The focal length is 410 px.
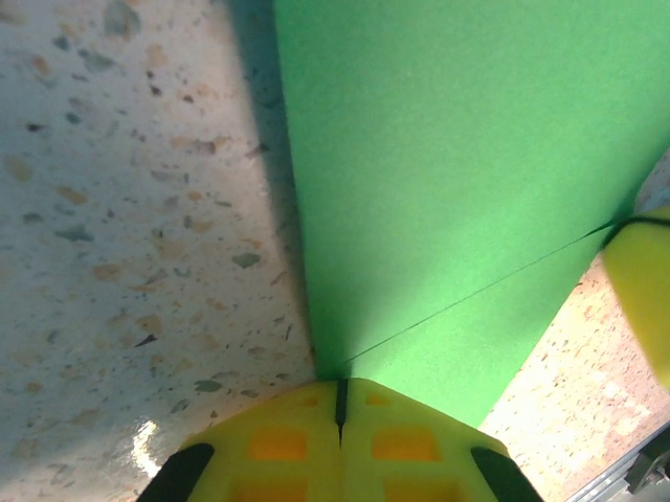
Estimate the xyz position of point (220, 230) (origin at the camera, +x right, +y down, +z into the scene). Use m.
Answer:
(-0.017, -0.003, 0.060)

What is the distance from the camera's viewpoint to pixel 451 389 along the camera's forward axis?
0.117 metres

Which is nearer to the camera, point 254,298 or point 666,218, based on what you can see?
point 254,298

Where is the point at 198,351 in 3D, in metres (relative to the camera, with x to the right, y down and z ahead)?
(-0.023, 0.017, 0.069)

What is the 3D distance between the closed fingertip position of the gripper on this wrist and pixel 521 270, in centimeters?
5.5

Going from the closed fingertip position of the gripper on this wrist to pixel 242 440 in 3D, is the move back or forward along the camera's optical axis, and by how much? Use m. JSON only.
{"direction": "back", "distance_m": 0.028}

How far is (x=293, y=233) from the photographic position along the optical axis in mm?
66

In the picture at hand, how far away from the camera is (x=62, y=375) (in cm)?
6.0

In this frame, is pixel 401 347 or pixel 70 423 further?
pixel 401 347

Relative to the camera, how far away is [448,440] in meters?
0.064

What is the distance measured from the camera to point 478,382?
0.401ft

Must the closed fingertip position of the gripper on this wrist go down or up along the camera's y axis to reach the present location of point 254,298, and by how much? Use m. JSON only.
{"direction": "up", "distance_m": 0.026}

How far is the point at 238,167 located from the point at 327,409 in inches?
1.80

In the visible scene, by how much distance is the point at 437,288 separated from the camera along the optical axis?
9.0 cm

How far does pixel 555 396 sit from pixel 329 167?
0.153m

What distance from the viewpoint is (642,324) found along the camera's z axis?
10.7 cm

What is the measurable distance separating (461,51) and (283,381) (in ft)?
0.223

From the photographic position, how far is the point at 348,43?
0.054 meters

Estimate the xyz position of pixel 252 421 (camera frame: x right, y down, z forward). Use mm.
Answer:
(-14, 30, 70)

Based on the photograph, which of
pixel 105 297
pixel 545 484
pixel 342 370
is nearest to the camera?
pixel 105 297

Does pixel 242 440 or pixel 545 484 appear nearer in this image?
pixel 242 440

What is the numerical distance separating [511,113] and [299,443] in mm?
68

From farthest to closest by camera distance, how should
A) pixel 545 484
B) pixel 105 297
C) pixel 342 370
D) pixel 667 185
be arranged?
pixel 545 484 > pixel 667 185 > pixel 342 370 > pixel 105 297

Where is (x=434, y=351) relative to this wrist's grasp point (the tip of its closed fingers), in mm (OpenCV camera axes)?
(24, -9, 9)

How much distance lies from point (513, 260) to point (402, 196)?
43mm

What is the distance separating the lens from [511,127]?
0.247 feet

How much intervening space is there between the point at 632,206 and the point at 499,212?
0.055m
